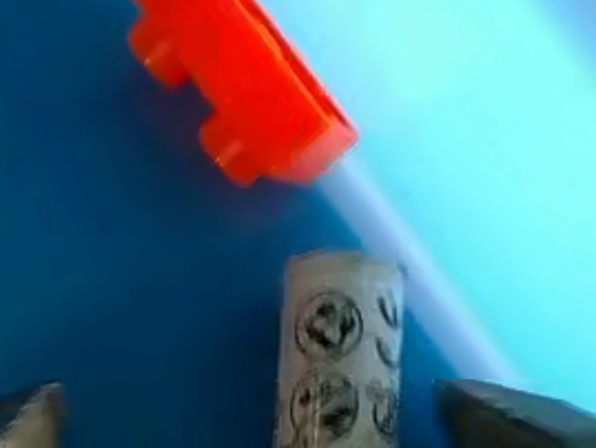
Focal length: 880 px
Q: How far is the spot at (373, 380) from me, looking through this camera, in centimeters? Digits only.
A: 10.0
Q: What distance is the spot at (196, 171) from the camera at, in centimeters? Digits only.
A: 11.6
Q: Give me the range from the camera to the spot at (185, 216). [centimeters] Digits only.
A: 11.3
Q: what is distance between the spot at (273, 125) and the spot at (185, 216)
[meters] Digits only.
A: 0.017
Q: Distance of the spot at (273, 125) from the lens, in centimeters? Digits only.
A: 10.6
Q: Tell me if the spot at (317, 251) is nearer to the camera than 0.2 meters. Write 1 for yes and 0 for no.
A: 1
